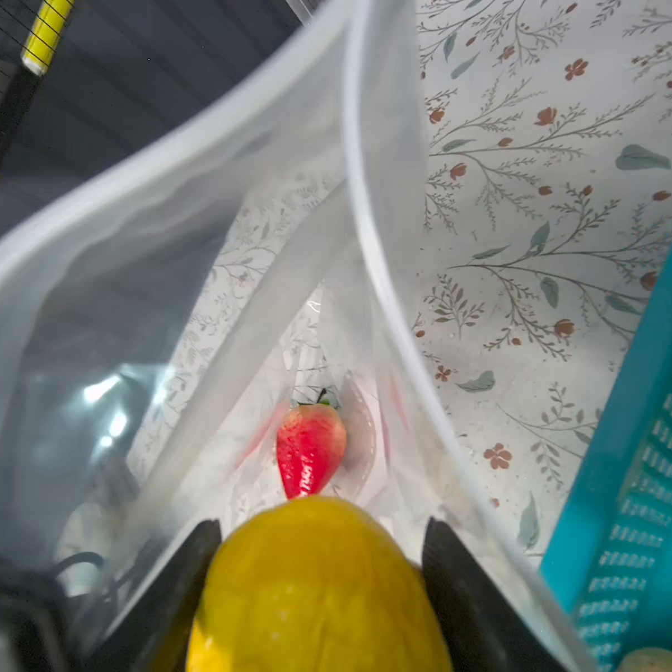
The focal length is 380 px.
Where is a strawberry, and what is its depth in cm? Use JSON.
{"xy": [312, 437], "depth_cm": 29.0}
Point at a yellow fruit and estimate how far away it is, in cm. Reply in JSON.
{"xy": [316, 600], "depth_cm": 6.4}
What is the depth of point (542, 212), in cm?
28.7
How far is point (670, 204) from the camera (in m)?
0.239
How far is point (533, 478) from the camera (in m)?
0.243
